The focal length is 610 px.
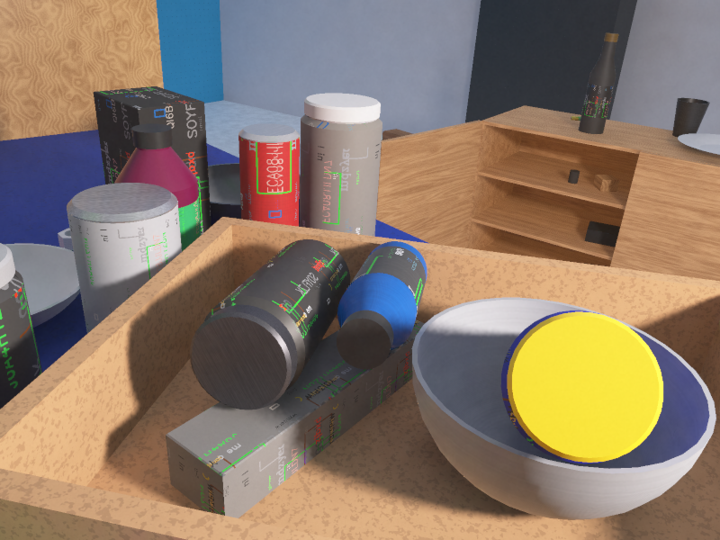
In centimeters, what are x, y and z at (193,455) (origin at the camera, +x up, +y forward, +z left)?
(-9.4, 31.1, 8.5)

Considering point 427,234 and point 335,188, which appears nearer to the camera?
point 335,188

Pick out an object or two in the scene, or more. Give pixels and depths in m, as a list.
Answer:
- can [121, 242]: 0.411 m
- jar [269, 326]: 0.317 m
- bottle [381, 304]: 0.350 m

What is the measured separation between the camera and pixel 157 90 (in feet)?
1.932

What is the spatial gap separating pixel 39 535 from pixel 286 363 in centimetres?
13.0

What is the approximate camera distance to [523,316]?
0.412m

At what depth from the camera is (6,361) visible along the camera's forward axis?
14.24 inches

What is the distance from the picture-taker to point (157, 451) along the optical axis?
36.1cm

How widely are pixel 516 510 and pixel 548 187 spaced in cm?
132.1

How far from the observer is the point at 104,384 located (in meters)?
0.339

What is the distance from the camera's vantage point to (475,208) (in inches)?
67.31

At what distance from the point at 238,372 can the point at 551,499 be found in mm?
168

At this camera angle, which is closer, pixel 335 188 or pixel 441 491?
pixel 441 491

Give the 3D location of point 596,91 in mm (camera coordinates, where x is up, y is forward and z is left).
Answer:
(431, 1479, -570)

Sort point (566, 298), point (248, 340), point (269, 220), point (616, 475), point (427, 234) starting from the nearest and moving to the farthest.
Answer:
point (616, 475) → point (248, 340) → point (566, 298) → point (269, 220) → point (427, 234)

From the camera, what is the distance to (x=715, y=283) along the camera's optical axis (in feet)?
1.452

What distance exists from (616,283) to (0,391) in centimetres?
41.5

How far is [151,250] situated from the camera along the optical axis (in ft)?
1.392
